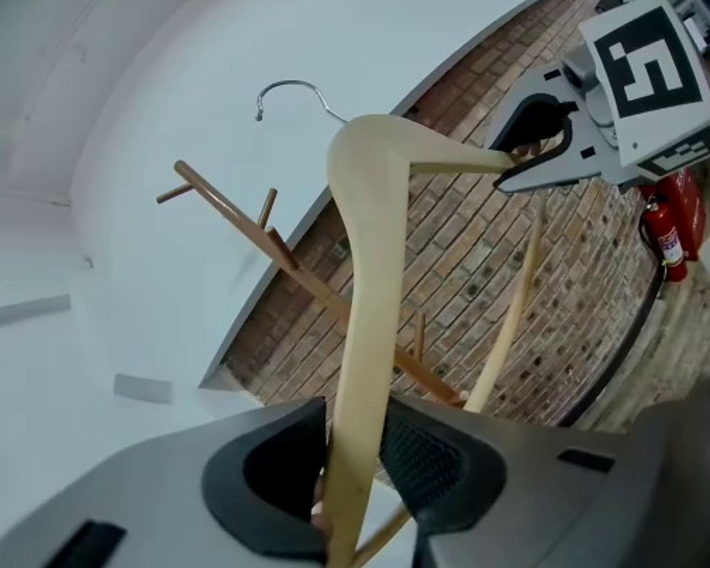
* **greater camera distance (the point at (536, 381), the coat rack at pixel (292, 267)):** the point at (536, 381)
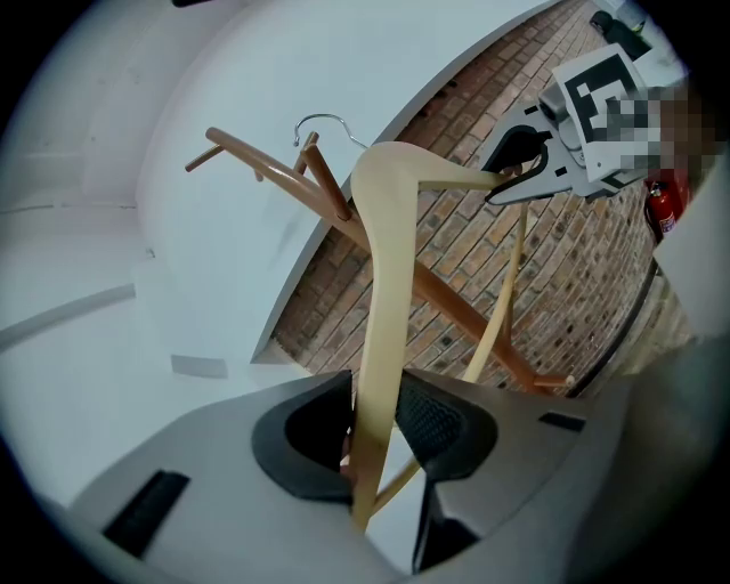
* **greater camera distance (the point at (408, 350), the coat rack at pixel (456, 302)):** the point at (408, 350)
